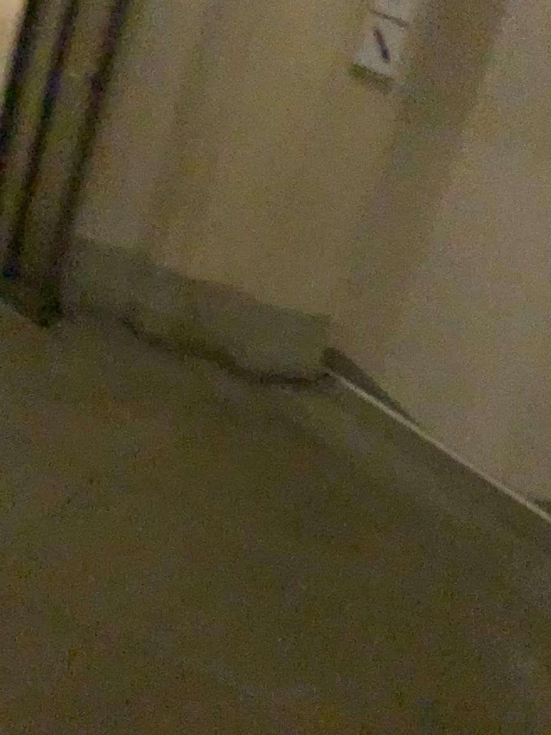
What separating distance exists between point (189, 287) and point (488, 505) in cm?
162

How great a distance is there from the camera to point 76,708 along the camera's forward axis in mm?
1881

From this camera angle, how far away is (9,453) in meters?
2.91

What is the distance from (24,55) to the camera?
4724mm

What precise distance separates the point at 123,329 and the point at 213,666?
2573 mm

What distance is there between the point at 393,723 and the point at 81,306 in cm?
291

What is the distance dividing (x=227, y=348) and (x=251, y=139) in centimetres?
91

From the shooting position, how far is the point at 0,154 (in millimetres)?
4904

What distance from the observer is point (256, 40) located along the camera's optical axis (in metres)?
4.28

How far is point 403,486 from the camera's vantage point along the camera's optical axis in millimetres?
3693

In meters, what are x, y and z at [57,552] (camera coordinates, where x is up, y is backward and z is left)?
(-0.44, -2.44, 0.52)

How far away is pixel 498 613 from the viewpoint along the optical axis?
9.33 feet

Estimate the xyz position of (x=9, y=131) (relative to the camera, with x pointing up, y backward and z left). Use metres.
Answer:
(1.12, -4.83, 1.26)

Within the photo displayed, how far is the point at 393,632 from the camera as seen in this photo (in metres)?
2.55

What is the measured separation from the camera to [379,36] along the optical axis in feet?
13.7

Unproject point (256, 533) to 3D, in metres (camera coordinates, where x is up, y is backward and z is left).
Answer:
(-0.47, -2.91, 0.05)
